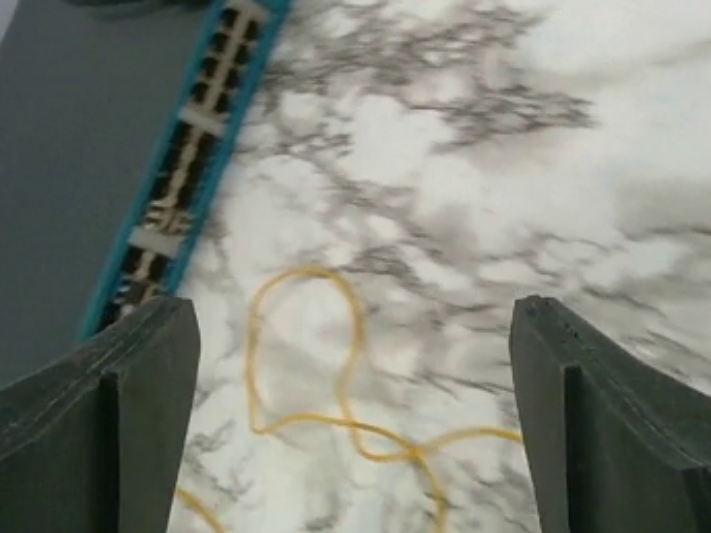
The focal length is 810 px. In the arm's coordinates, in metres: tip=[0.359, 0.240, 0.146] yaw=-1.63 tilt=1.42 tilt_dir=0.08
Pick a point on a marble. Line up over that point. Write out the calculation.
Marble: pixel (308, 358)
Going straight down, the gripper lands at: (658, 439)
Error right in the picture ≈ -0.147 m
Error up in the picture ≈ 0.057 m
Picture right, in the arm's axes = (cos(yaw), sin(yaw)) = (cos(-1.63), sin(-1.63)) = (-0.059, -0.998)
Picture up, in the arm's axes = (-sin(yaw), cos(yaw)) = (0.998, -0.059)
Move = error right × picture right + error up × picture up = -0.147 × (-0.059, -0.998) + 0.057 × (0.998, -0.059) = (0.066, 0.143) m
Goal = tip + move = (0.359, 0.240) + (0.066, 0.143) = (0.425, 0.383) m
Length of the move = √(0.066² + 0.143²) = 0.157 m
Lined up before moving (within 0.02 m)? 0.157 ≥ 0.02, so no
